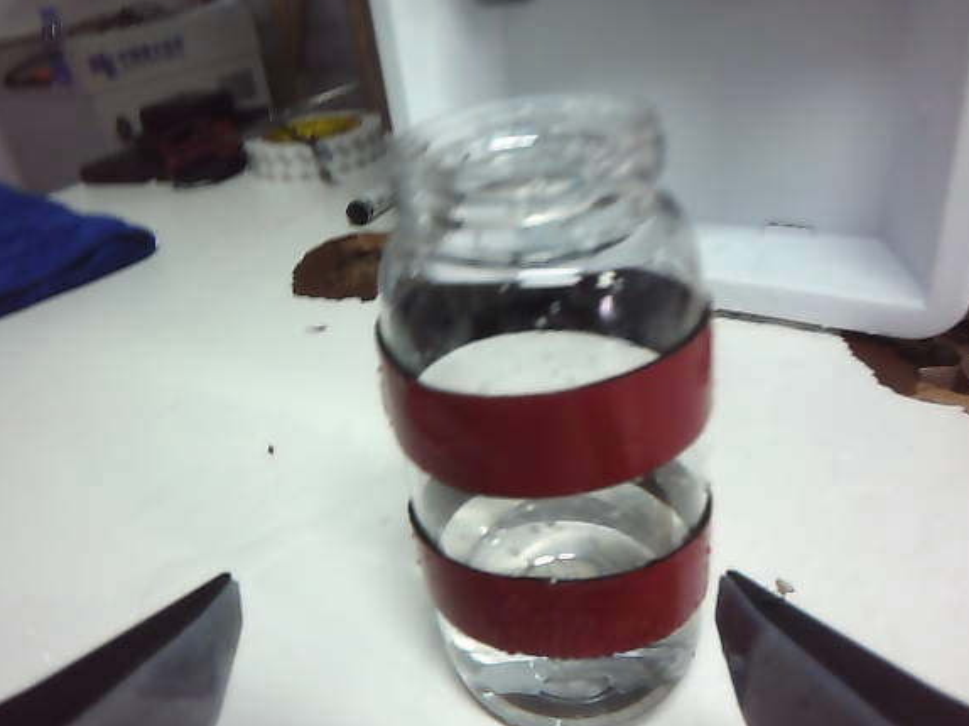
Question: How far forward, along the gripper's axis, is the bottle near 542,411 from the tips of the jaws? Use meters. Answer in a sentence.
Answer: In the pointing direction, the distance still to close between the jaws and the bottle near 542,411 is 0.044 m.

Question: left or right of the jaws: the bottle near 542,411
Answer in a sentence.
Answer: To grasp the bottle near 542,411, the jaws have to slide right.

